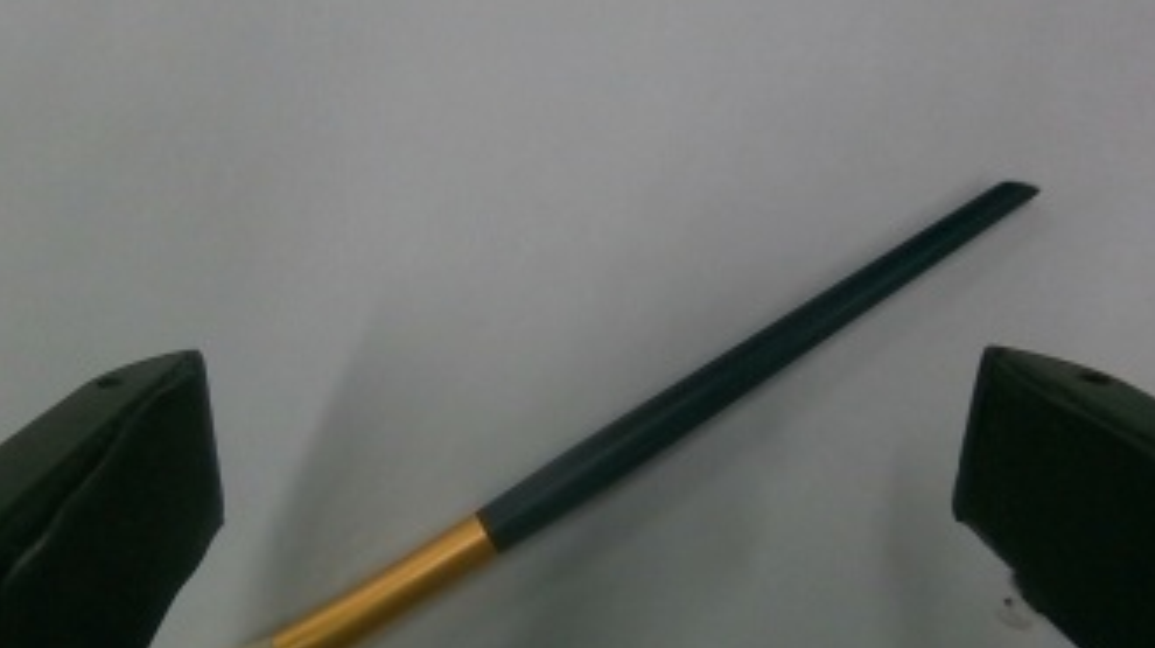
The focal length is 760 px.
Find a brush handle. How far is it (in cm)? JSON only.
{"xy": [600, 460], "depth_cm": 12.0}
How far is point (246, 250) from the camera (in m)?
0.13
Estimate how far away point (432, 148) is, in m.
0.14
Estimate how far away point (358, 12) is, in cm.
14.0
